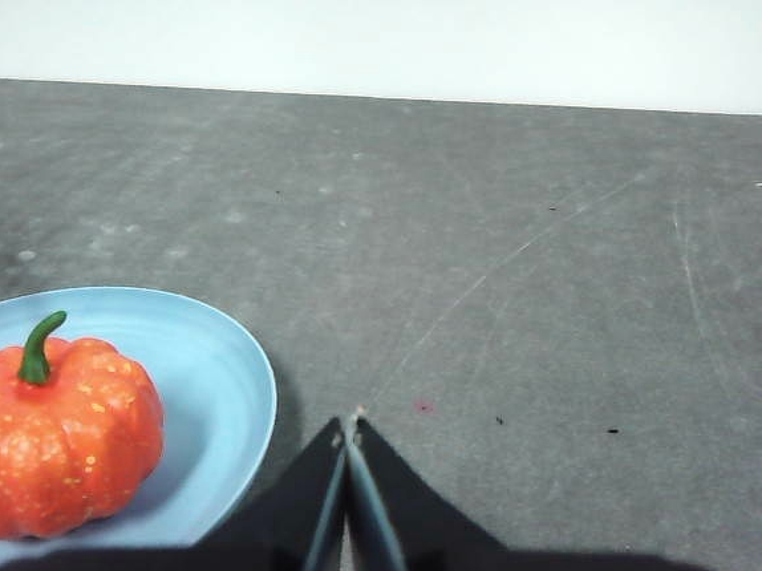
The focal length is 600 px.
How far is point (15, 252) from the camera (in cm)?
41.9
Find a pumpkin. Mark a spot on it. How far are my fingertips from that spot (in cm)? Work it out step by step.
Where the fingertips would meet: at (347, 432), depth ≈ 13.4 cm
Pumpkin: at (45, 434), depth ≈ 21.1 cm
Forward = object depth − fingertip depth = 21.1 − 13.4 = 7.7 cm
Right of the fingertips ≈ -10.6 cm
Down from the fingertips ≈ 1.5 cm
Total distance = √(forward² + right² + down²) = √(7.7² + (-10.6)² + 1.5²) = 13.2 cm
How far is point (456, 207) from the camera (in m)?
0.484
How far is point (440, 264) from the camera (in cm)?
41.1
